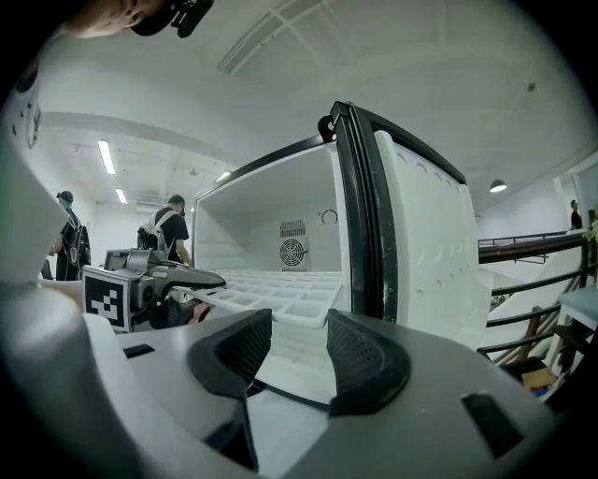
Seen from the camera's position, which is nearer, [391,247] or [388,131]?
[391,247]

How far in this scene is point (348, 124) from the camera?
0.124 metres

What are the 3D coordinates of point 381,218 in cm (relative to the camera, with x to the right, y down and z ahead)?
(7.1, -1.8, 11.1)

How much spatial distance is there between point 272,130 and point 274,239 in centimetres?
206.3

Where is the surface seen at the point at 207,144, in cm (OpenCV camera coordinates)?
(-91.4, -94.8, 110.2)

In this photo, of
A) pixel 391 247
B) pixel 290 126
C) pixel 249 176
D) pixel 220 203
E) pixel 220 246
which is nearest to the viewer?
pixel 391 247

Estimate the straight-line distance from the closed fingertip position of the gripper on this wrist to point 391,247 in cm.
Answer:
9.9

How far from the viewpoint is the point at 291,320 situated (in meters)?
0.104

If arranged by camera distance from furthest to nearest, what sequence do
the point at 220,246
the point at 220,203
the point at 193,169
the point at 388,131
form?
1. the point at 193,169
2. the point at 220,246
3. the point at 220,203
4. the point at 388,131

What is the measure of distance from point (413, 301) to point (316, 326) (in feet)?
0.319

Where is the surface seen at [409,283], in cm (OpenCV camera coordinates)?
(10.0, 4.0, 10.7)

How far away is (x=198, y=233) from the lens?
1.063ft

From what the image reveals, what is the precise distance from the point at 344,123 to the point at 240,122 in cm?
196.8

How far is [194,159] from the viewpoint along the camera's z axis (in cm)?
223.5

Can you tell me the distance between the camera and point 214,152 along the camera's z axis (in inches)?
48.97

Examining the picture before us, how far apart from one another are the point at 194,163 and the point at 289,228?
327.3 centimetres

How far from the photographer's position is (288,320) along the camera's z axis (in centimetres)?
10.5

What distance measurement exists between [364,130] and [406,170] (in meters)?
0.080

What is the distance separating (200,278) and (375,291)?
0.212 metres

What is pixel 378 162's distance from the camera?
11.7 centimetres

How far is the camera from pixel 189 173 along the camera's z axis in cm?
255.6

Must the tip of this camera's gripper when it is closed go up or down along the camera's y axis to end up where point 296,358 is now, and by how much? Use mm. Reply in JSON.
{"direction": "down", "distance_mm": 211}

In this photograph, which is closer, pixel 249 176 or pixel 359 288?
pixel 359 288

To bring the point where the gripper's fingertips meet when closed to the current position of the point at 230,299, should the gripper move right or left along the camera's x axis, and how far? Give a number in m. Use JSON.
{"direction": "left", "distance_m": 0.069}

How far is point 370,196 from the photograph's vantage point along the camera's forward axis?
115mm

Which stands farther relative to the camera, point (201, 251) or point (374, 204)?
point (201, 251)

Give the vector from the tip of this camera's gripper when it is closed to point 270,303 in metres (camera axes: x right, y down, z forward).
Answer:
(-0.022, 0.009, 0.023)
